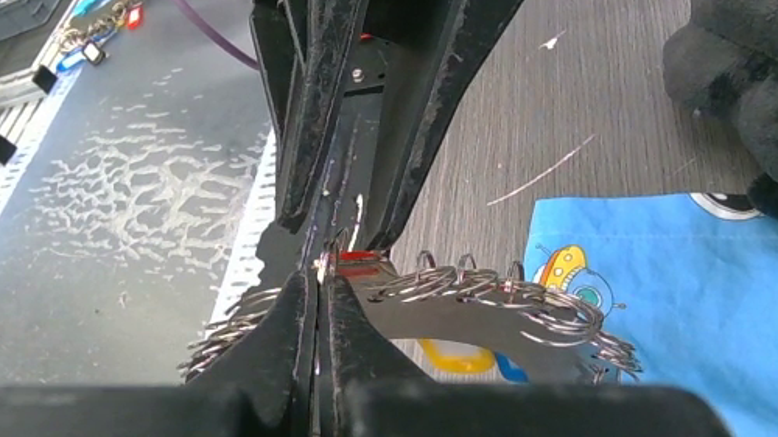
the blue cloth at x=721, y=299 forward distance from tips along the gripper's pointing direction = 8 cm
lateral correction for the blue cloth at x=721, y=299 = right
